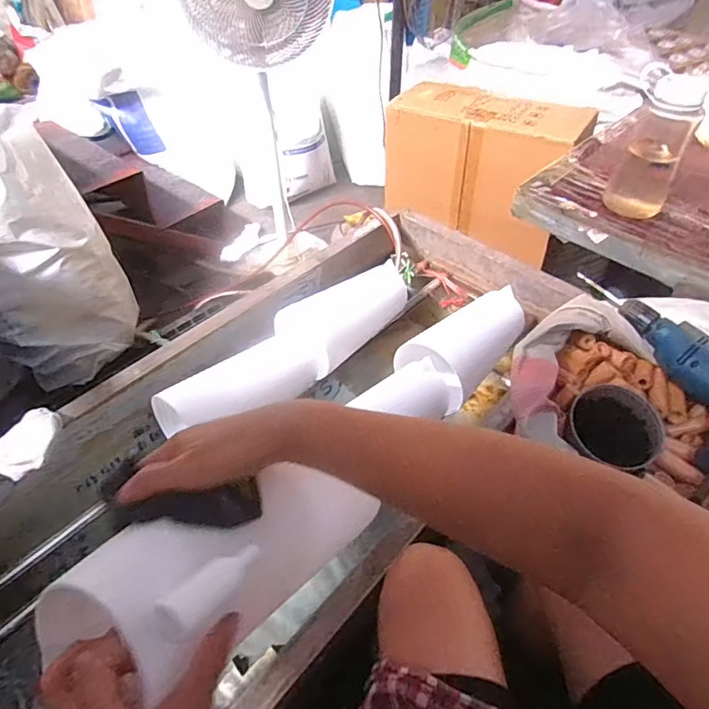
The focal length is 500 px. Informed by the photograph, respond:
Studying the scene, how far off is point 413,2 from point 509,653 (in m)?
1.453

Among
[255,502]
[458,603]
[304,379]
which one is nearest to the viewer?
[255,502]

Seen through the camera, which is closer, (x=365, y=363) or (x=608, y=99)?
(x=365, y=363)

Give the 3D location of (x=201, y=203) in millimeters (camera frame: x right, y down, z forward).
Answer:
(-501, -500, 1612)

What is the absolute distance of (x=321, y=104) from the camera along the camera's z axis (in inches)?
78.61

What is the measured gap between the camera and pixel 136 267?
1.588 metres

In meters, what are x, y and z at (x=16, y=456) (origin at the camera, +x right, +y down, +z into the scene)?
(-0.420, 0.125, 0.628)

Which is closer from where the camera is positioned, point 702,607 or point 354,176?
point 702,607

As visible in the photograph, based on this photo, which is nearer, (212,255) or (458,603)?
(458,603)

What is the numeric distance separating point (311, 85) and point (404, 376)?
1.692 meters

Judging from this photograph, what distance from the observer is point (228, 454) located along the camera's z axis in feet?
1.095

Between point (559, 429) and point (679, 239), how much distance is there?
16.17 inches

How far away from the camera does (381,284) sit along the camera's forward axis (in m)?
0.902

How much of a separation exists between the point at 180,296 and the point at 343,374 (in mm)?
825

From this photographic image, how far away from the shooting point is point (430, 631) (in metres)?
0.473

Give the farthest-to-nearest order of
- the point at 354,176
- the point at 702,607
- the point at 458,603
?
the point at 354,176 > the point at 458,603 > the point at 702,607

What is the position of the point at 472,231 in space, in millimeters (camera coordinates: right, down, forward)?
(308, -322, 1272)

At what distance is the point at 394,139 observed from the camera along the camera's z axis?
1209 millimetres

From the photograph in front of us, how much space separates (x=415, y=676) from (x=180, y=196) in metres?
1.573

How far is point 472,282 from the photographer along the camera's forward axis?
1.025 m

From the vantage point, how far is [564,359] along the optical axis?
0.690 metres

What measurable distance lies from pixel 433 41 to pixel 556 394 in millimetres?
1177

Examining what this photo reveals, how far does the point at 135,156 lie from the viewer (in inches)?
69.99
